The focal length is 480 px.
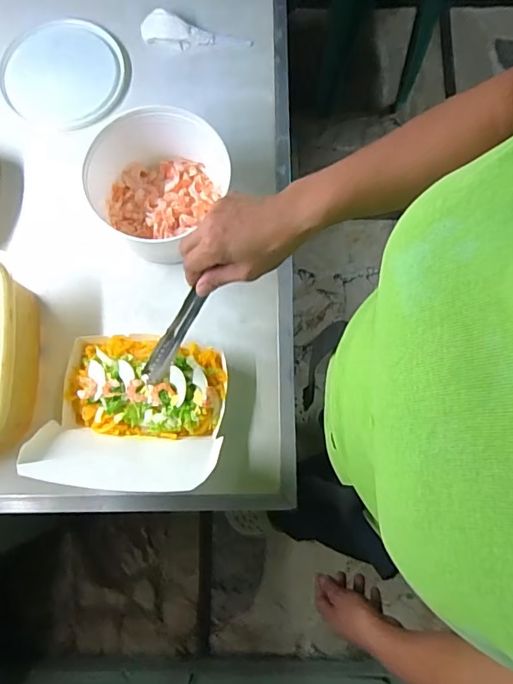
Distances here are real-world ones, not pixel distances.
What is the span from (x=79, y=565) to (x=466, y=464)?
4.089 feet

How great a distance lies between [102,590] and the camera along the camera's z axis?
1182 millimetres

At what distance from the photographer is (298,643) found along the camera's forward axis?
1157mm

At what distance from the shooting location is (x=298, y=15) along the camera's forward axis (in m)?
1.450

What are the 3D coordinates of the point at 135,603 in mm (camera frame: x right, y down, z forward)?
(-297, 642, 1174)

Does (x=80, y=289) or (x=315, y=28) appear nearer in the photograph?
(x=80, y=289)

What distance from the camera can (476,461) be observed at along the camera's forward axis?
0.680ft

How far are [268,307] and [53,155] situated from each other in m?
0.351

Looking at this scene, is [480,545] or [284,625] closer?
[480,545]

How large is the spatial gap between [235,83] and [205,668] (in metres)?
1.179

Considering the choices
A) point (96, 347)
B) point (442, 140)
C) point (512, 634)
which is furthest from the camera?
point (96, 347)

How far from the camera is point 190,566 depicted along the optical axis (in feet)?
4.109

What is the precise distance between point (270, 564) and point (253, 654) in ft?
0.665

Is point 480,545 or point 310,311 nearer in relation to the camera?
point 480,545

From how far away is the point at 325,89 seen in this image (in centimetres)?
149.6

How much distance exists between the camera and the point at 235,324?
1.989 feet

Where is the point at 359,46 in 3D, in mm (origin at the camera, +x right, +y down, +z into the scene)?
(316, -909, 1468)

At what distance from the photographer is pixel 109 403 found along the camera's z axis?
536 mm

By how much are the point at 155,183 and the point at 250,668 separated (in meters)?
1.091

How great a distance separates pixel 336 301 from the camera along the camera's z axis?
133.6 centimetres

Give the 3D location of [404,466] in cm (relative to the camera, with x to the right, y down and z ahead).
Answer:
(7.4, 6.2, 23.7)

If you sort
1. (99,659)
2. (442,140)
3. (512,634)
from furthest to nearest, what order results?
(99,659), (442,140), (512,634)

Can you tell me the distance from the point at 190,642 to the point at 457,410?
117.5 cm
